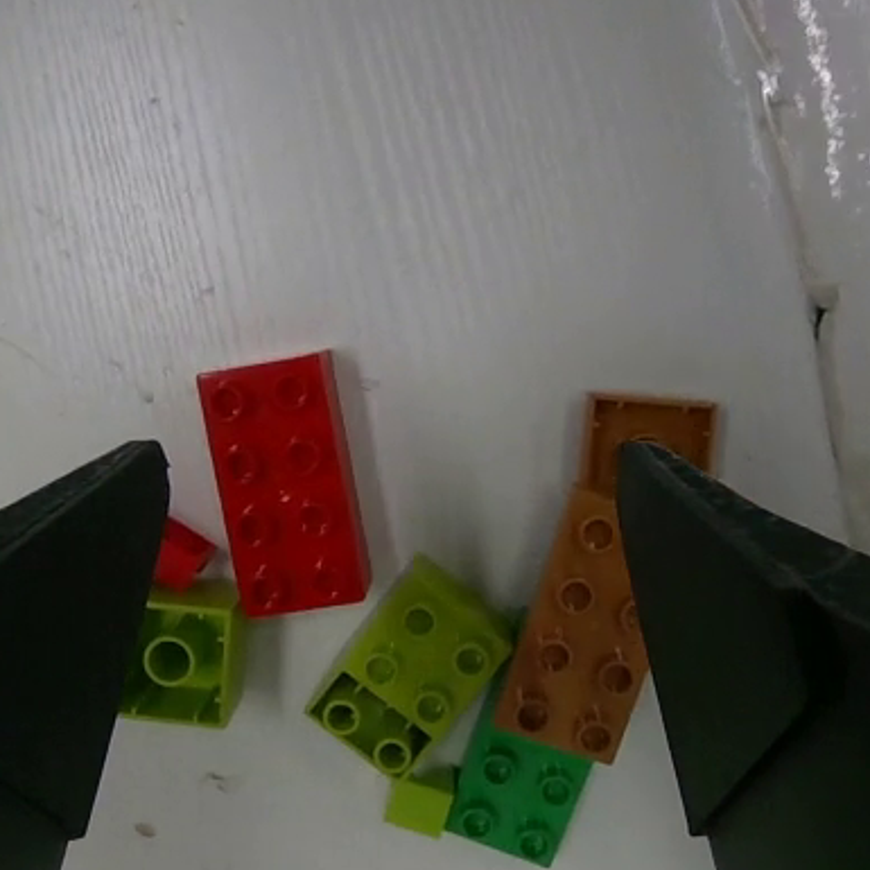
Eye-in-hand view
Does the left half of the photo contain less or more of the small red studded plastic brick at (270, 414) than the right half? More.
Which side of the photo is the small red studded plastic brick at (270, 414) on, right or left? Left.
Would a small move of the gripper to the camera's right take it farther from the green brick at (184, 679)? Yes.
